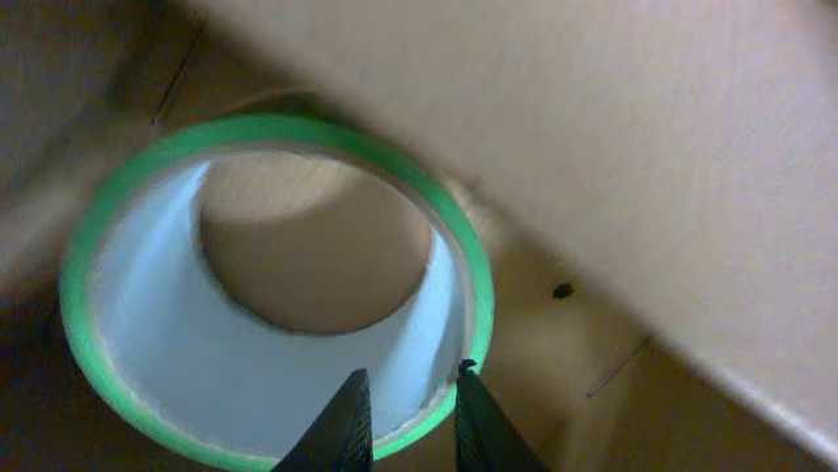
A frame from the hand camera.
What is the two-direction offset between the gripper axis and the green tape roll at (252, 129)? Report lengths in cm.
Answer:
Left by 3.1 centimeters, up by 5.6 centimeters
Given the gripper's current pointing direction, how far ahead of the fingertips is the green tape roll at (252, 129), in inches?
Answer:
Approximately 0.3 inches
